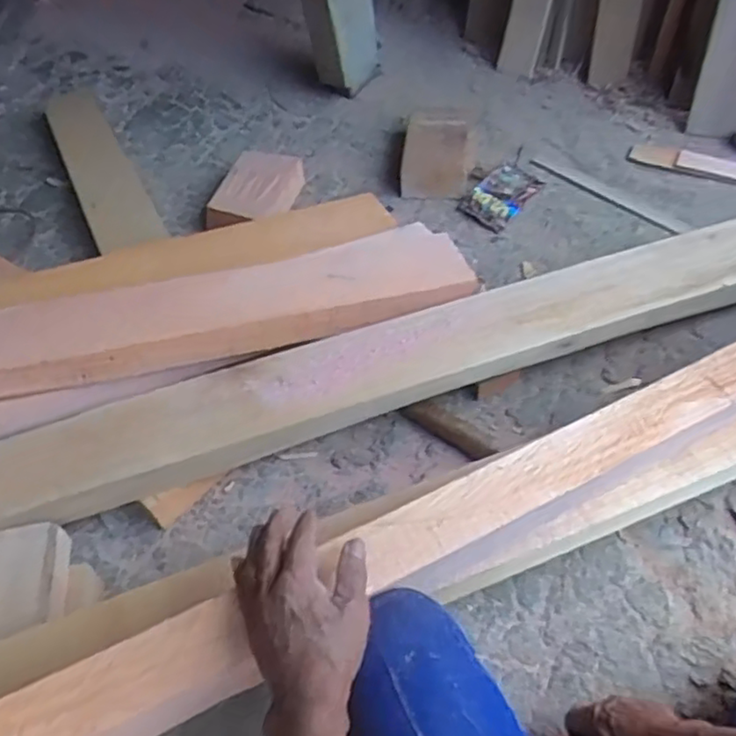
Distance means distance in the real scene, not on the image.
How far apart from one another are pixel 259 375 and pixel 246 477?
0.497 feet

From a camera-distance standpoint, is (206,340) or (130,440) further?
(206,340)

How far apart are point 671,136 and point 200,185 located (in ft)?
3.138

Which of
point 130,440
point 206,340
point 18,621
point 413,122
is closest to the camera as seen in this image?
point 18,621

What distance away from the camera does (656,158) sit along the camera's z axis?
134.3 cm

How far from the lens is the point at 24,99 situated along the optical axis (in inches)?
63.18

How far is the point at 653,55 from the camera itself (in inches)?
59.66

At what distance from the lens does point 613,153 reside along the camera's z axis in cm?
137.2

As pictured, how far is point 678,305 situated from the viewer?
1002 mm

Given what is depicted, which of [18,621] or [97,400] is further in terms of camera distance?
[97,400]

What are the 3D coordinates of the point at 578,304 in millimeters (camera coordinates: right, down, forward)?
(308, -93, 1003)

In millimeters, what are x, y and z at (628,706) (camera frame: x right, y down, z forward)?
(245, 318, 645)

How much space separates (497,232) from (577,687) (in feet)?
2.534

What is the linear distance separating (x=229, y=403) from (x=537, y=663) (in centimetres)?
48.6

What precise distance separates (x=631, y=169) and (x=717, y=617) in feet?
2.783

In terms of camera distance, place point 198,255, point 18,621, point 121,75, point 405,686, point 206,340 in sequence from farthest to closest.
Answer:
point 121,75 > point 198,255 > point 206,340 > point 18,621 > point 405,686

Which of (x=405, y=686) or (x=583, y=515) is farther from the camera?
(x=583, y=515)

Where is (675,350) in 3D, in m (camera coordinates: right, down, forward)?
(0.481, -0.027, 1.071)

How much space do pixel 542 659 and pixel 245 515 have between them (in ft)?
1.375

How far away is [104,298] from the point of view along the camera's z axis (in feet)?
2.934

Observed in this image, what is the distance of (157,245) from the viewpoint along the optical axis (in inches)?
42.53

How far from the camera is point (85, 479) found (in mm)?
838

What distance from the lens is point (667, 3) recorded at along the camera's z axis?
55.93 inches
